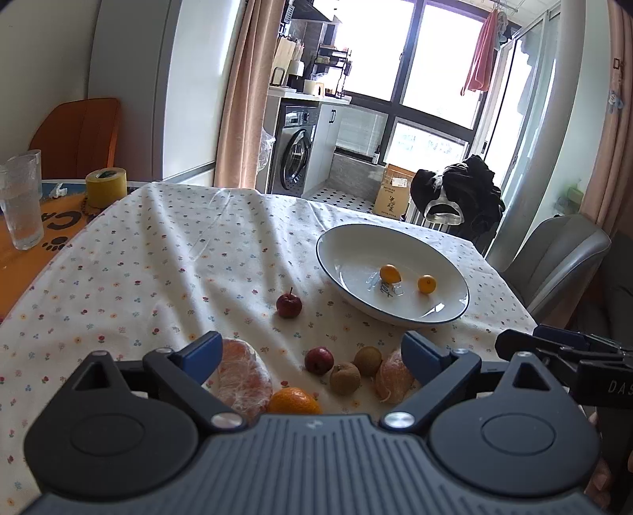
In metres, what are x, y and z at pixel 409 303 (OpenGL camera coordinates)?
(0.121, -0.049, -0.352)

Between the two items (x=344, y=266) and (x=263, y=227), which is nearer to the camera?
(x=344, y=266)

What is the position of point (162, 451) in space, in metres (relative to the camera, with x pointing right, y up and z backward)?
(-0.030, -0.038, -0.045)

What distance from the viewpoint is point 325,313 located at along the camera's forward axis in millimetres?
315

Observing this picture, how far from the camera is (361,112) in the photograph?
2579mm

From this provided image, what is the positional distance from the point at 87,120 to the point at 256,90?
2.361 ft

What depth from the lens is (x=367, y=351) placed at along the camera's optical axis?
0.255m

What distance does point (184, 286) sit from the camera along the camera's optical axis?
289 millimetres

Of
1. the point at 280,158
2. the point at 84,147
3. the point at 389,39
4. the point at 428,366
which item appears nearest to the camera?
the point at 428,366

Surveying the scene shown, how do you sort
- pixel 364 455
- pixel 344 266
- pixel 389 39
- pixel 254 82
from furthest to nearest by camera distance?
pixel 389 39, pixel 254 82, pixel 344 266, pixel 364 455

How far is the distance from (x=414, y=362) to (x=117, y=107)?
1.159 metres

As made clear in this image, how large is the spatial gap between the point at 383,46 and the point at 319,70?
0.686 metres

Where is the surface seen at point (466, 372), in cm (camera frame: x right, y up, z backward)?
(4.7, -3.3, -7.6)

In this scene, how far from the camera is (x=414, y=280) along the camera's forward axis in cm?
39.5

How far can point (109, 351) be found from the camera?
0.208 m

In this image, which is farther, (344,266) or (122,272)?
(344,266)

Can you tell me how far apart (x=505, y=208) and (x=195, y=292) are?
53.33 inches

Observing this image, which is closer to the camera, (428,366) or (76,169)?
(428,366)

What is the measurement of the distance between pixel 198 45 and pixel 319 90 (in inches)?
52.22

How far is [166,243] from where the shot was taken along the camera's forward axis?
0.339m

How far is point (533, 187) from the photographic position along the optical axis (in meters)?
1.011

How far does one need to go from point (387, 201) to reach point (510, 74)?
1.568 meters

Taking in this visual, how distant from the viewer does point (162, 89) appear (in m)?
0.735
